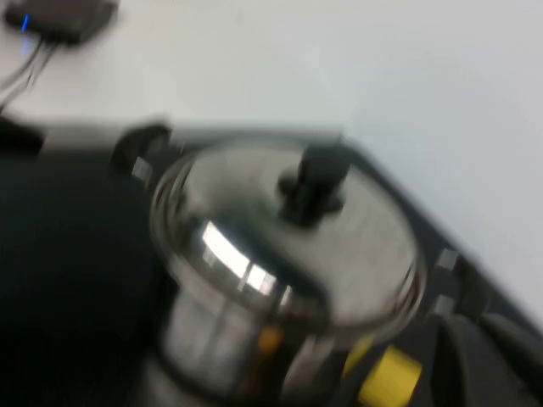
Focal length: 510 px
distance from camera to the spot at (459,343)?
About 0.099 meters.
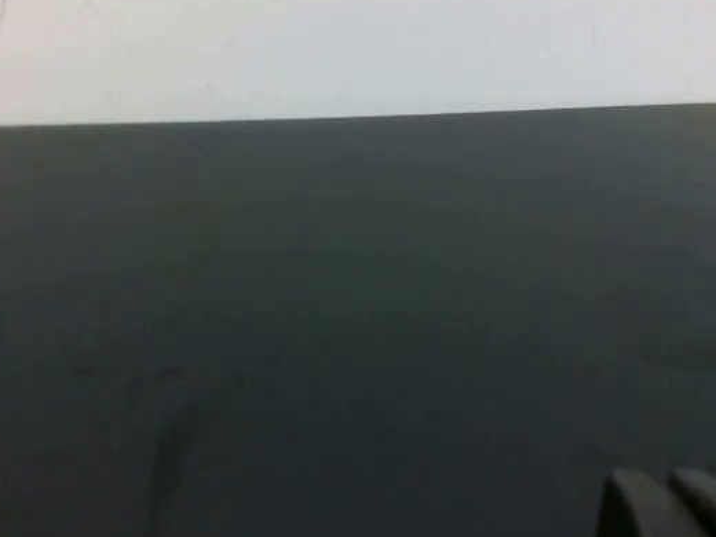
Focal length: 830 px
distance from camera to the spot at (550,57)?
About 0.593 meters.
